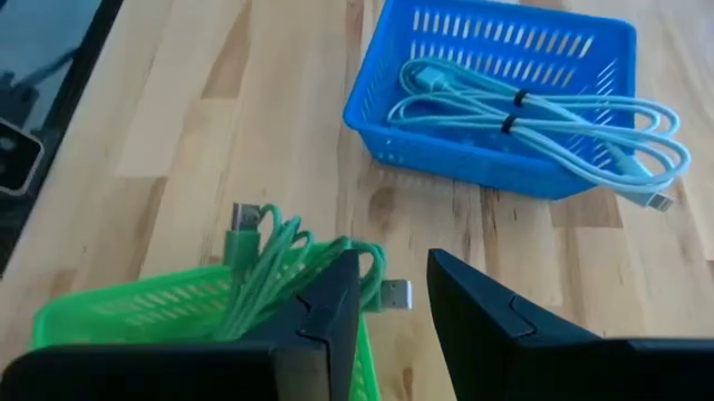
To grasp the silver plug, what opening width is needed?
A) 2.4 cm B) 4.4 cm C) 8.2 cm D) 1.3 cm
D

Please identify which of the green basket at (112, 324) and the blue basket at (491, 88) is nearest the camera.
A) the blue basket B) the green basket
B

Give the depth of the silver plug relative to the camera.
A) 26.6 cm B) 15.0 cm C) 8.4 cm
B

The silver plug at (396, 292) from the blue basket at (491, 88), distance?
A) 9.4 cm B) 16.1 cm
B

